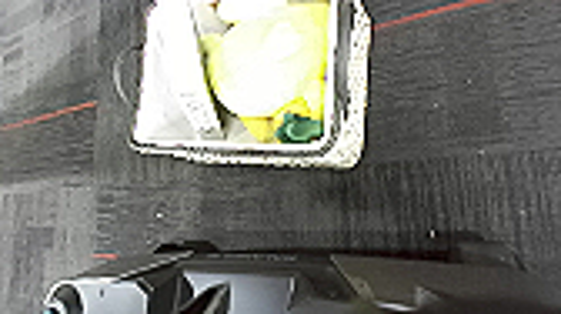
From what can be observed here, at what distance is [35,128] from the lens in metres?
1.014

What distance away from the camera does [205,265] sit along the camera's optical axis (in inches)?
15.94

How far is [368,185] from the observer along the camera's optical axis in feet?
1.678

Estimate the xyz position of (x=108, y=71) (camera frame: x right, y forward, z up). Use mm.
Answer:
(-490, 868, 263)

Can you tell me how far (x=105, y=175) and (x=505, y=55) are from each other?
0.938m

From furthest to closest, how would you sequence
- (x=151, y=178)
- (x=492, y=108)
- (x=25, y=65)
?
(x=25, y=65) > (x=151, y=178) > (x=492, y=108)

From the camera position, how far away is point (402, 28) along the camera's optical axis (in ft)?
1.679

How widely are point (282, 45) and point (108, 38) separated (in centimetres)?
73.7

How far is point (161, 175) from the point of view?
73.1 cm

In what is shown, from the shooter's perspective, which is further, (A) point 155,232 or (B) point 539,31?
(A) point 155,232

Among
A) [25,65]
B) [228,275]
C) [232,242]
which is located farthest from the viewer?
[25,65]

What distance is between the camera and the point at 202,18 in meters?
0.561

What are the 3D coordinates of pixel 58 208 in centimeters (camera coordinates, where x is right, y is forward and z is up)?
(-67.1, 90.8, -15.4)

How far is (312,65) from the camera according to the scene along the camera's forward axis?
0.438 metres

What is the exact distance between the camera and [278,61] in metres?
0.419

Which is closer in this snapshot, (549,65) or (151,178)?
(549,65)

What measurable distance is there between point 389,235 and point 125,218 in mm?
653

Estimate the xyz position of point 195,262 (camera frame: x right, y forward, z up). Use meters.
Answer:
(-0.112, 0.424, -0.150)

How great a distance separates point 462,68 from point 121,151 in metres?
0.807

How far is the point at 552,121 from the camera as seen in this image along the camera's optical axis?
408 millimetres

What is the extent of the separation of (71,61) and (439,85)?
42.16 inches

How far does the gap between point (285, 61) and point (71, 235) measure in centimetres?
84.7

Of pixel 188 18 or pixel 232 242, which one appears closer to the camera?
pixel 188 18
